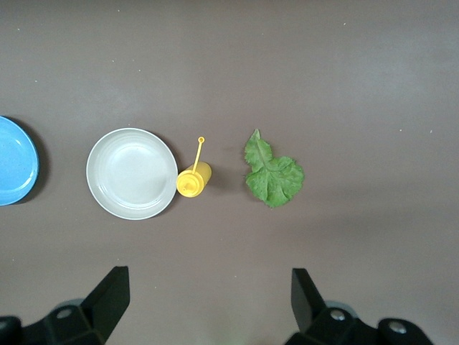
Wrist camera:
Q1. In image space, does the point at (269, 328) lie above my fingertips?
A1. No.

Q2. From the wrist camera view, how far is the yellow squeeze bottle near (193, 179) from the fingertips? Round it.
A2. ~30 cm.

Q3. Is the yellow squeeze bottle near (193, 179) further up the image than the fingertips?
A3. Yes.

